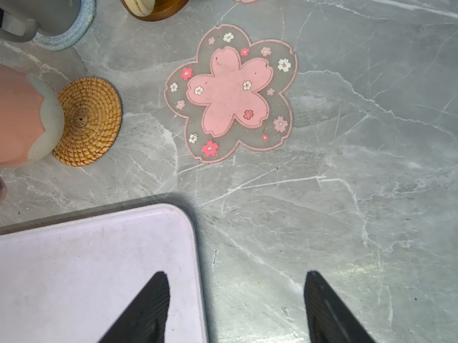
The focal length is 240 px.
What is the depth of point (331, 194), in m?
0.234
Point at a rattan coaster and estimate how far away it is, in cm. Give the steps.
Pixel: (89, 98)
Edge pixels: (84, 165), (92, 77)
Span in the image = √((92 − 84)² + (165 − 77)²) = 88 px
Real span ≈ 10.5 cm
Depth = focal length × real span ÷ span in the image = 240 × 10.5 ÷ 88 = 28.6 cm
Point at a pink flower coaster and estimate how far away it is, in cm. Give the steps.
Pixel: (224, 90)
Edge pixels: (223, 159), (235, 26)
Span in the image = √((235 − 223)² + (159 − 26)²) = 134 px
Real span ≈ 14.8 cm
Depth = focal length × real span ÷ span in the image = 240 × 14.8 ÷ 134 = 26.5 cm
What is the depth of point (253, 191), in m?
0.248
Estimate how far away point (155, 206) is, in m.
0.249
